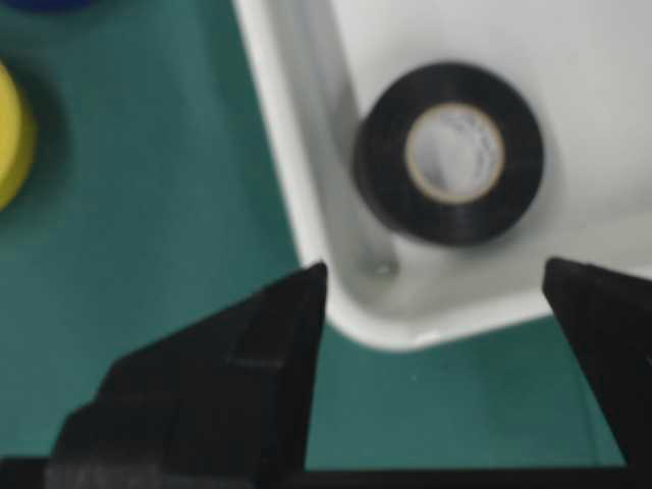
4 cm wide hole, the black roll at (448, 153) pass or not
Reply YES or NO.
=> NO
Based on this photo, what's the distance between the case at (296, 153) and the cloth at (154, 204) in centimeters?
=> 6.9
